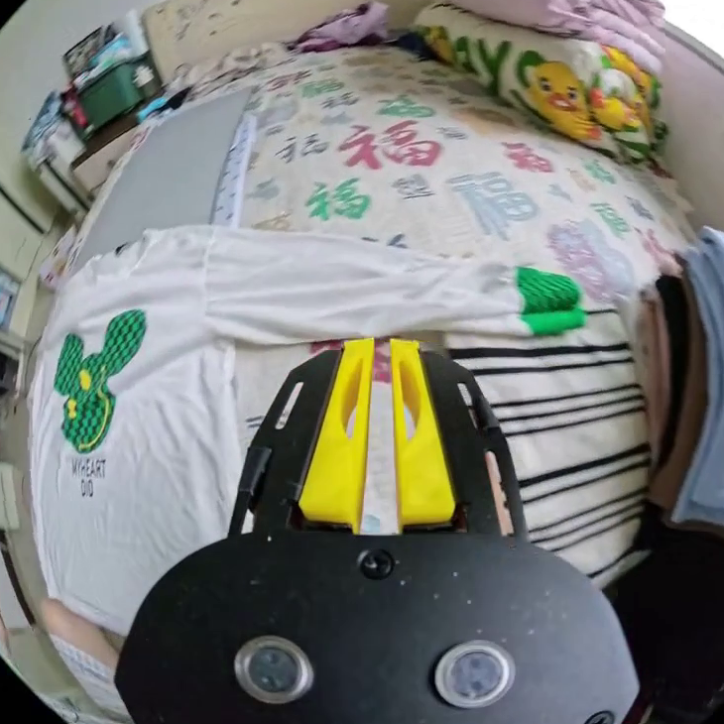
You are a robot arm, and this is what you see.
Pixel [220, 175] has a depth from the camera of 53.0 cm.
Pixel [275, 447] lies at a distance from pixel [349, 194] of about 51.3 cm.
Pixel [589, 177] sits 47.5 cm from the camera.
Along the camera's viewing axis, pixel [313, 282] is 41.2 cm out.
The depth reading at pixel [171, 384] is 36.4 cm.
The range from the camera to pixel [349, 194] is 46.7 cm.
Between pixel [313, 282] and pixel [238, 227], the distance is 21.7 cm.
